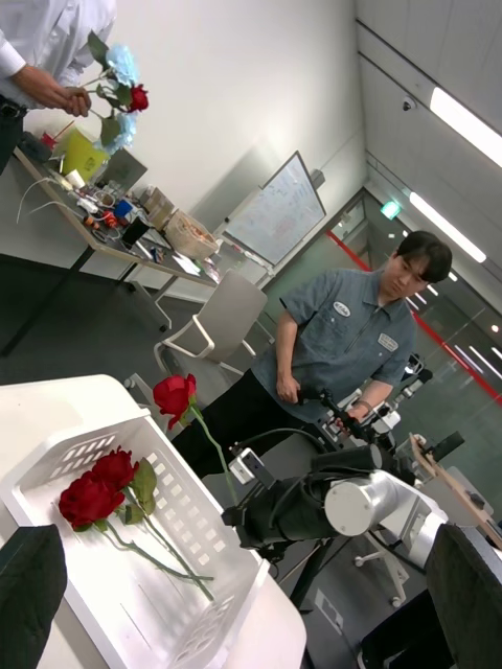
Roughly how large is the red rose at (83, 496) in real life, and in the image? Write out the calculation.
Real size ≈ 7.4 cm
Edges: (71, 483), (104, 518)
Size in pixels = sqrt((104 - 71)^2 + (518 - 483)^2) = 48 px
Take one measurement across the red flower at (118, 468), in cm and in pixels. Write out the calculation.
Real size ≈ 6.0 cm
Edges: (103, 457), (131, 477)
Size in pixels = sqrt((131 - 103)^2 + (477 - 457)^2) = 34 px
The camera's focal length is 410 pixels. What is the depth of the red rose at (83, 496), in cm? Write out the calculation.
Distance from the camera = focal length * real size / size in pixels = 410 * 7.4 / 48 = 63.2 cm
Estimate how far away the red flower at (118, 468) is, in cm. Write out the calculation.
Distance from the camera = focal length * real size / size in pixels = 410 * 6.0 / 34 = 72.4 cm
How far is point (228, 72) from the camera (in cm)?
269.8
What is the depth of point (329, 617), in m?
2.36
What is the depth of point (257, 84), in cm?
295.6
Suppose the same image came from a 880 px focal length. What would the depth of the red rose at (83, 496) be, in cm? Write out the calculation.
Distance from the camera = focal length * real size / size in pixels = 880 * 7.4 / 48 = 135.7 cm
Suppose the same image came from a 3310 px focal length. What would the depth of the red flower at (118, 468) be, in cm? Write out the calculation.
Distance from the camera = focal length * real size / size in pixels = 3310 * 6.0 / 34 = 584.1 cm
